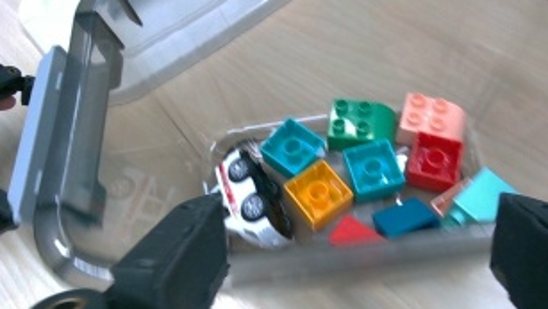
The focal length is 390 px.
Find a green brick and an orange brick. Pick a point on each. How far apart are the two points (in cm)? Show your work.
Green brick: at (359, 122), depth: about 26.9 cm
Orange brick: at (318, 193), depth: about 25.6 cm
Difference across the image: about 5.7 cm
Depth difference = 26.9 - 25.6 = 1.3 cm
Total distance = sqrt(difference across the image^2 + depth difference^2) = sqrt(5.7^2 + 1.3^2) = 5.8 cm
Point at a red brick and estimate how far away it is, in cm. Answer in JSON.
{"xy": [434, 161], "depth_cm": 26.0}
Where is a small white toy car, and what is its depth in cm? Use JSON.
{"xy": [247, 199], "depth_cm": 22.3}
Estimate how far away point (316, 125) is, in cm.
29.4
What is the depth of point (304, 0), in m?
0.350
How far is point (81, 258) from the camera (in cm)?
12.9
